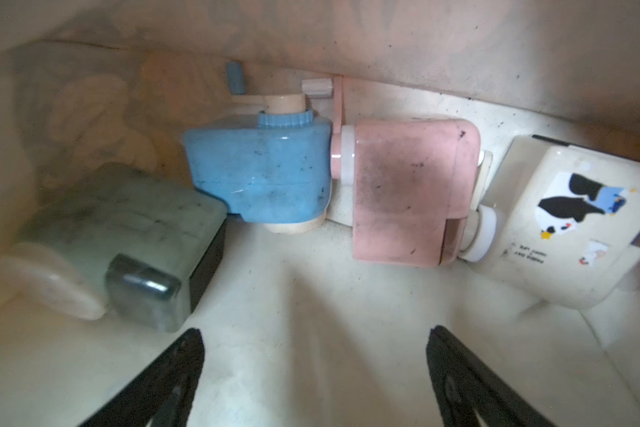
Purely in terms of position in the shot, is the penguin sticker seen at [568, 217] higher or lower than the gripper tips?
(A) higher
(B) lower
(A)
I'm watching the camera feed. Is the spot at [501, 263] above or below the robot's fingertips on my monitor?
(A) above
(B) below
(A)
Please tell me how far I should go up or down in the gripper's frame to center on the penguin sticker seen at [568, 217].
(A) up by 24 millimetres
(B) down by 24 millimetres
(A)
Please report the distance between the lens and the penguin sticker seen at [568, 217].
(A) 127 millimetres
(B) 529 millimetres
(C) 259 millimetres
(A)
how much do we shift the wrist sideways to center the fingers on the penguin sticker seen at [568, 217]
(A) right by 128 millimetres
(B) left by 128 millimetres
(A)
